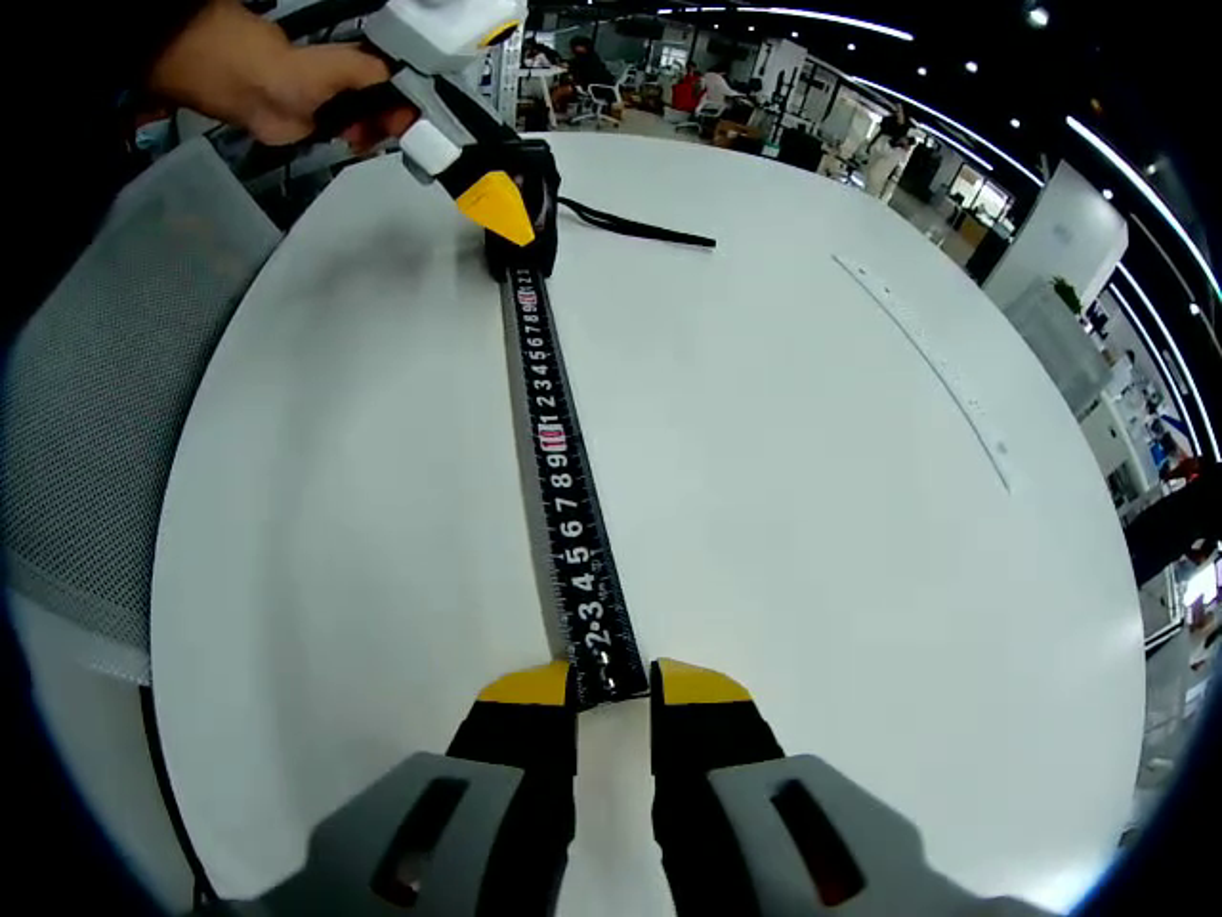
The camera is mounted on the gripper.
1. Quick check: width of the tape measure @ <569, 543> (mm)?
26 mm
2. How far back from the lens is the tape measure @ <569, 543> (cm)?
13.8 cm
